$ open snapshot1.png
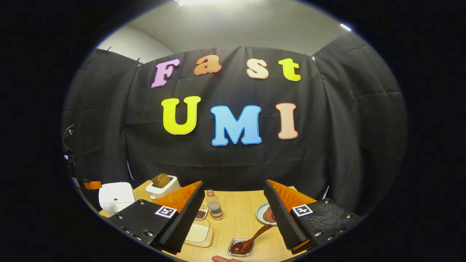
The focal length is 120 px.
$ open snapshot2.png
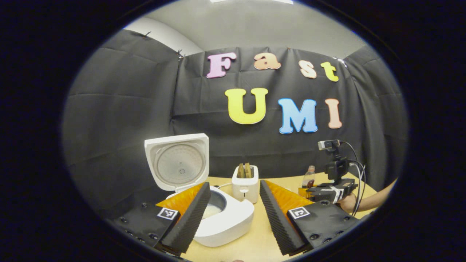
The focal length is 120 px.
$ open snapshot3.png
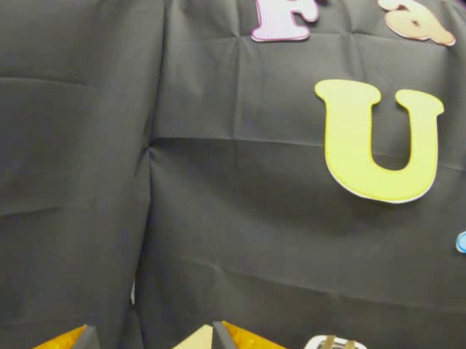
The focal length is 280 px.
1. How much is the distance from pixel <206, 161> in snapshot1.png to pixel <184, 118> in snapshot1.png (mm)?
Estimated: 407 mm.
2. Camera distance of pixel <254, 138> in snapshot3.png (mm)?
Around 714 mm.
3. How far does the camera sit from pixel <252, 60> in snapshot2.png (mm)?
Depth: 862 mm.
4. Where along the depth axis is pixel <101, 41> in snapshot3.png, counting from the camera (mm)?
Its depth is about 652 mm.
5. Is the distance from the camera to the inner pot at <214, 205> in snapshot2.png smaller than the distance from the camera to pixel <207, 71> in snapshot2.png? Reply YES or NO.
YES
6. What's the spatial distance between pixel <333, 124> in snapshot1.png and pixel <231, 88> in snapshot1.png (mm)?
The distance is about 921 mm.
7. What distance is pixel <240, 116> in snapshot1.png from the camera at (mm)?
About 840 mm from the camera.
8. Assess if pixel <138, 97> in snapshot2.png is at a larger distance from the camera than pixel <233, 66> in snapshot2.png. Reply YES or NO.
NO
